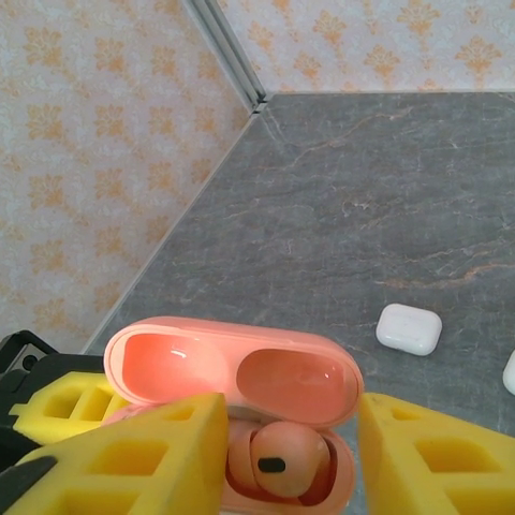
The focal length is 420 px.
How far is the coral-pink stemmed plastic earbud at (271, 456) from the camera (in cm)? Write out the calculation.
Physical size ≈ 2.3 cm
Opposite edges: (230, 448), (329, 469)
Size in the image = √((329 − 230)² + (469 − 448)²) = 101 px
Distance from the camera = focal length × physical size ÷ size in the image = 420 × 2.3 ÷ 101 = 9.6 cm
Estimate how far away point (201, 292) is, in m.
0.575
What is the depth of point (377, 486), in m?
0.077
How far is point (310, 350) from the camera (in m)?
0.095
